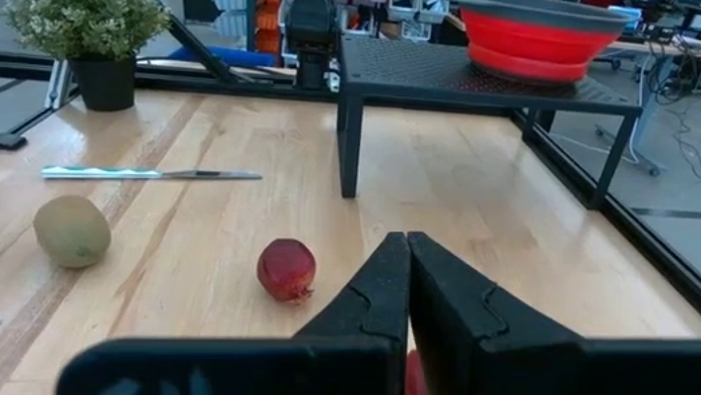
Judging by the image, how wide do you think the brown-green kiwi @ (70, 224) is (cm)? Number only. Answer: 6.2
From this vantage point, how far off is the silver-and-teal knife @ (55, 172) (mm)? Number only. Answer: 459
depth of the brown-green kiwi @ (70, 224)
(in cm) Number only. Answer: 33.5
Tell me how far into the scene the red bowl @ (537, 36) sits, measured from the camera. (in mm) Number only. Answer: 439
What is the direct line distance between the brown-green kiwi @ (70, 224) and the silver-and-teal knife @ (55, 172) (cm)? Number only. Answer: 16.4
